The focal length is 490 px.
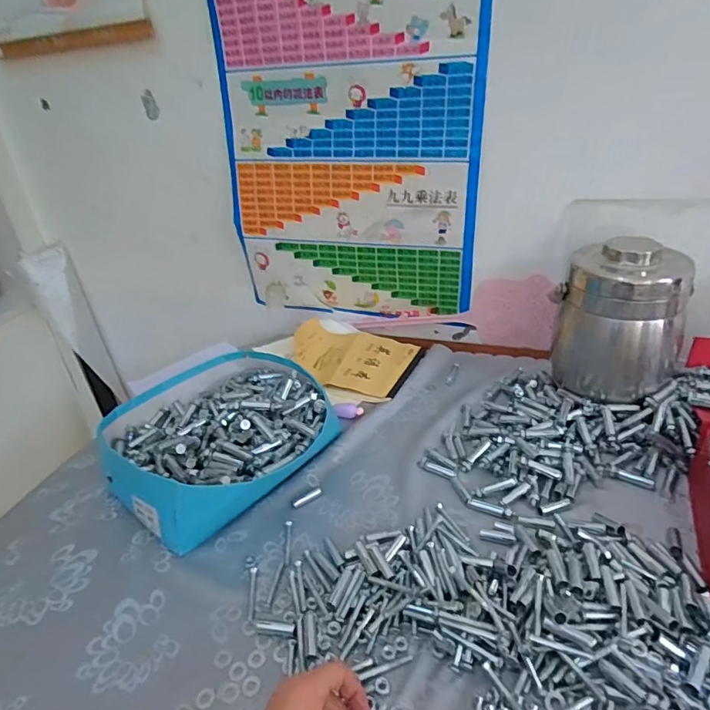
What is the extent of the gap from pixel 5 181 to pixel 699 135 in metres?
1.395

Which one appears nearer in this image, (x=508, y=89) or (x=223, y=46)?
(x=508, y=89)

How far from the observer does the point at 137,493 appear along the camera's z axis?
0.572 m

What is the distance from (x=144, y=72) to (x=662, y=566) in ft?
3.620

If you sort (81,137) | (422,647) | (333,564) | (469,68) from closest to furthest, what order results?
1. (422,647)
2. (333,564)
3. (469,68)
4. (81,137)

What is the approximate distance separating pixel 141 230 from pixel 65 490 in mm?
723

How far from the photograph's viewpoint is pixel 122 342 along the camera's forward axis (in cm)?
131.4

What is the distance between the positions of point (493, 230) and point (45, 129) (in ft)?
3.359

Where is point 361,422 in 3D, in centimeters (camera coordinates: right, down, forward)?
(0.9, 10.2, 73.8)

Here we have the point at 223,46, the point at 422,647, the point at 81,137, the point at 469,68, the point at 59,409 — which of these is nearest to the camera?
the point at 422,647

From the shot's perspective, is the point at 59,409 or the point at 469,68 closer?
the point at 469,68

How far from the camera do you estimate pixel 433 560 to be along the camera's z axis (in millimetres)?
509

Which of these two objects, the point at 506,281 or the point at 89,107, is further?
the point at 89,107

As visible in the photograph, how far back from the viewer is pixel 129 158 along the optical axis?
1088mm

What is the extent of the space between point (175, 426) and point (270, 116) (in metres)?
0.564

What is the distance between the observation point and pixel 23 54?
1.000m

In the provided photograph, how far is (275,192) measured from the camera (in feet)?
3.031

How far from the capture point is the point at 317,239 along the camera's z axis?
3.064 ft

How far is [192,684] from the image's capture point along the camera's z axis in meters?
0.433

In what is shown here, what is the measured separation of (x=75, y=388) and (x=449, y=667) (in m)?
1.213

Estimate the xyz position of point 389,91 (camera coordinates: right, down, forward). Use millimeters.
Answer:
(55, -417, 779)

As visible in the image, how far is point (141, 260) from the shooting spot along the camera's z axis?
48.02 inches

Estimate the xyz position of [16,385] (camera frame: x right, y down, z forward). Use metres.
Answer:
(-0.824, 0.073, 1.188)
